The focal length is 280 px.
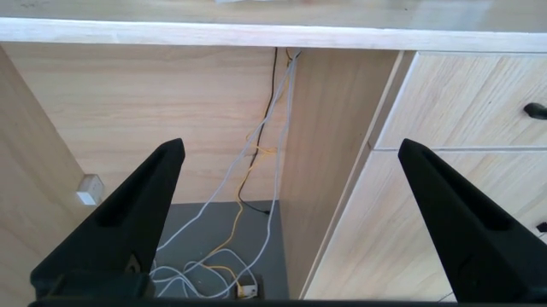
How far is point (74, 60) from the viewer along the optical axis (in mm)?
692

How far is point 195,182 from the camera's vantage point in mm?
1072

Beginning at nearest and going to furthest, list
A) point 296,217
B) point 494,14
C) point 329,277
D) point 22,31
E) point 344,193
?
point 22,31, point 494,14, point 344,193, point 329,277, point 296,217

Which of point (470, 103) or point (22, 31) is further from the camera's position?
point (470, 103)

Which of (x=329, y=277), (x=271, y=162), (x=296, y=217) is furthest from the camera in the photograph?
(x=271, y=162)

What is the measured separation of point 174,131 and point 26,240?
0.47 m

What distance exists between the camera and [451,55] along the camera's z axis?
264 mm

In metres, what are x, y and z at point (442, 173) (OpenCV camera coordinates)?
(0.065, 0.004, 0.108)

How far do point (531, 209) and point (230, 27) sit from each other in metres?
0.67

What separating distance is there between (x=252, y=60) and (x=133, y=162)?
0.56m

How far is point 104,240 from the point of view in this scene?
0.08 m

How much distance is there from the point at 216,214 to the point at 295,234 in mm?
414

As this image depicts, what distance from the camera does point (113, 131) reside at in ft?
2.83

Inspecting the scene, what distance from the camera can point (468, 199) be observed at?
0.10 metres

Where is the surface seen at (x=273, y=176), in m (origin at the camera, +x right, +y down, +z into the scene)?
(-0.001, 0.053, 1.058)

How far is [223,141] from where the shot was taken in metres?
0.93

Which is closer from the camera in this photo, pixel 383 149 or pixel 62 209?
pixel 383 149

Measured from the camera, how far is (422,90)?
295mm

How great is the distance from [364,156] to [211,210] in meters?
0.88

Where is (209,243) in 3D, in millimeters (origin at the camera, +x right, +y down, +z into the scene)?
(-238, 306, 1051)

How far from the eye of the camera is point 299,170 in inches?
29.51

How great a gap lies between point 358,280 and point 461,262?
2.088 feet

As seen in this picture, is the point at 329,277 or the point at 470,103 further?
the point at 329,277
